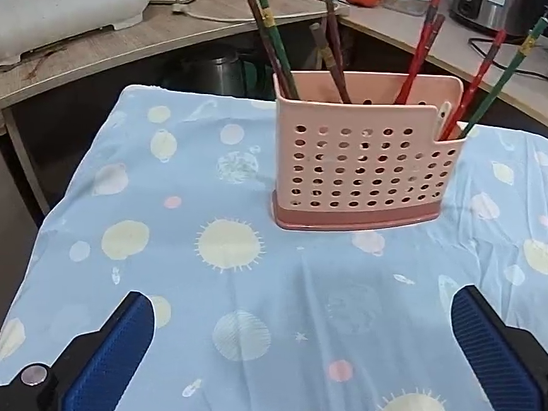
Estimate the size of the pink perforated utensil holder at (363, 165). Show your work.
Actual size ≈ 15.9 cm
Edges: (365, 229), (371, 72)
Apparent size = √((371 - 365)² + (229 - 72)²) = 157 px
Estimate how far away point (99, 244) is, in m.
0.349
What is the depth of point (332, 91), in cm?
36.5
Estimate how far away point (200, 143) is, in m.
0.475
